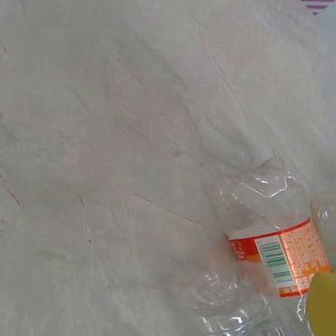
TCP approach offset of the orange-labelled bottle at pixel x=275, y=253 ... 0.111 meters
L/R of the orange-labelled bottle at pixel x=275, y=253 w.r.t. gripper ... right
